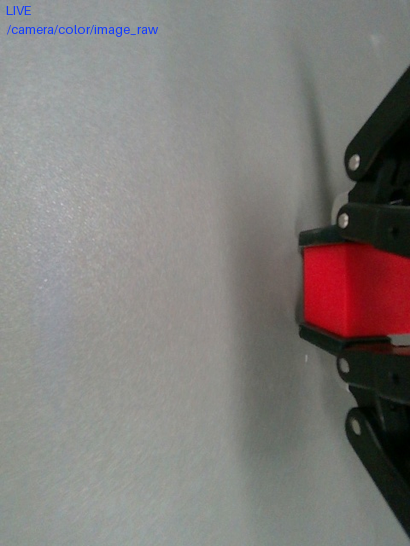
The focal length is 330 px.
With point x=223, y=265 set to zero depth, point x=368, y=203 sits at -5 centimetres.
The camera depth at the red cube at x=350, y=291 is 12 centimetres.
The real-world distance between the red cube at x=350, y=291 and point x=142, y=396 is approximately 10 centimetres.
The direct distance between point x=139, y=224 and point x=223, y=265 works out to 4 centimetres.
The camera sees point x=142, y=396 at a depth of 15 centimetres.
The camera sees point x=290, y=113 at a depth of 16 centimetres.
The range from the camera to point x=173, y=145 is 15 centimetres.
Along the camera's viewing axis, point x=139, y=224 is 15 centimetres out.
